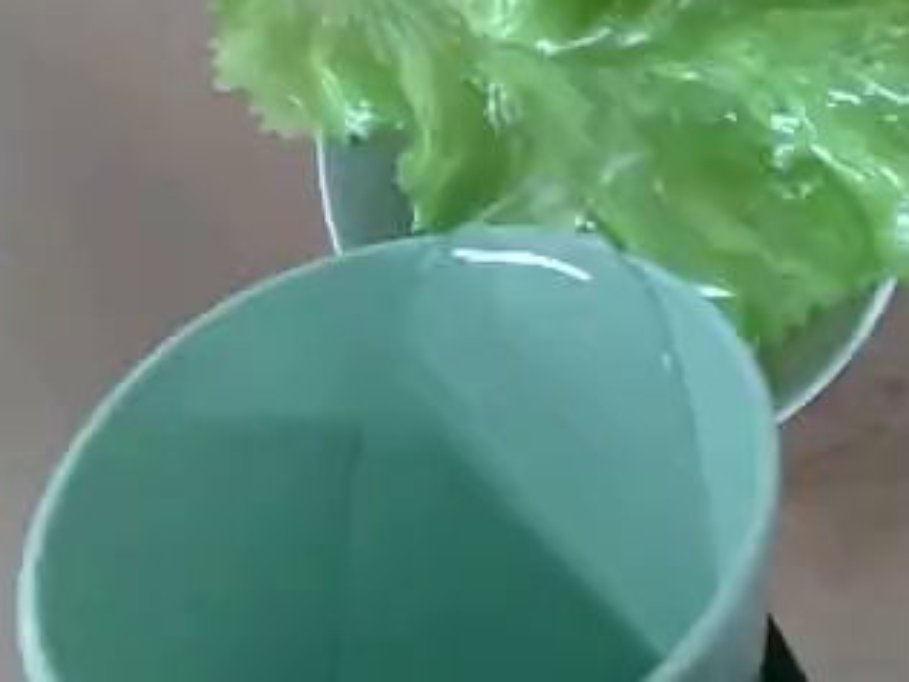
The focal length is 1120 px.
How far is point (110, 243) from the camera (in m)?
0.320
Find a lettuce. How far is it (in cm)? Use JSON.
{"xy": [622, 67], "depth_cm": 19.0}
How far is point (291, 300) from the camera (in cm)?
13.6
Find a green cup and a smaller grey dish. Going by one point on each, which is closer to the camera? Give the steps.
Green cup: pixel (404, 565), depth ≈ 15.3 cm
Smaller grey dish: pixel (824, 355), depth ≈ 18.7 cm
Compare the depths: 15.3 < 18.7
Answer: green cup
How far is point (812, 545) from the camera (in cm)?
23.9
